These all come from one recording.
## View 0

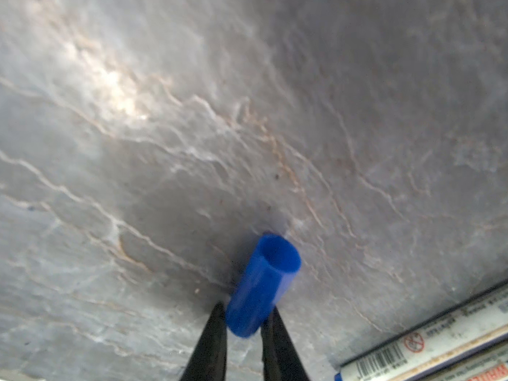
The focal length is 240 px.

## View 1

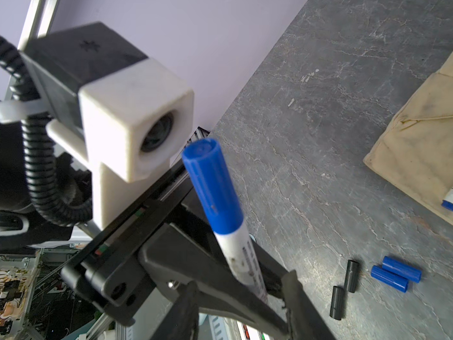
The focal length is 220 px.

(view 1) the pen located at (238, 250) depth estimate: 9.7cm.
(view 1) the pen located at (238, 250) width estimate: 1.4cm.
